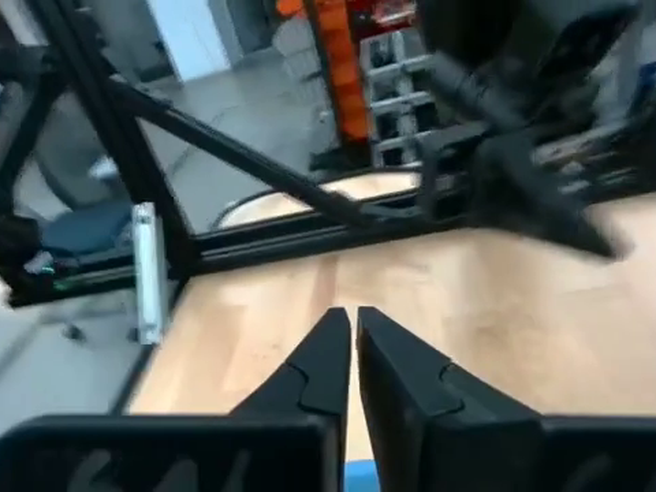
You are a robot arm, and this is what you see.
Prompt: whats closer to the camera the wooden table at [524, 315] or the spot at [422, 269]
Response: wooden table at [524, 315]

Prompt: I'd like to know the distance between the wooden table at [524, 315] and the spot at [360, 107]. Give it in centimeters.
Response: 212.2

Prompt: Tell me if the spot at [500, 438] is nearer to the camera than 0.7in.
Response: No.

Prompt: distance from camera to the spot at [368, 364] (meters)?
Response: 0.089

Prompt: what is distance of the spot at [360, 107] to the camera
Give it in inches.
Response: 91.4

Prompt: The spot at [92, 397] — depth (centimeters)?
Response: 165.2

